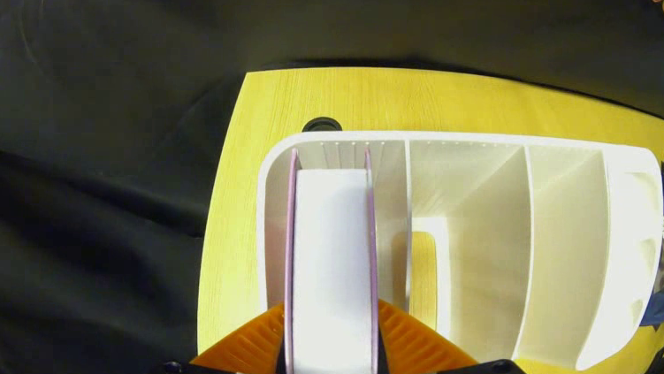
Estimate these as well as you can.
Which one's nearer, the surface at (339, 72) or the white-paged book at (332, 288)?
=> Looks like the white-paged book at (332, 288).
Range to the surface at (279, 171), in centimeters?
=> That's 16.7 cm.
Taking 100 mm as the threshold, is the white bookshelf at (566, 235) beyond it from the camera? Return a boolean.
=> True
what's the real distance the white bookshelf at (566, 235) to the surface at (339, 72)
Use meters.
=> 0.373 m
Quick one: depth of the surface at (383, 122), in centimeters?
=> Roughly 36.8 cm from the viewpoint.
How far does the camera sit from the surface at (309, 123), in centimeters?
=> About 36.0 cm.
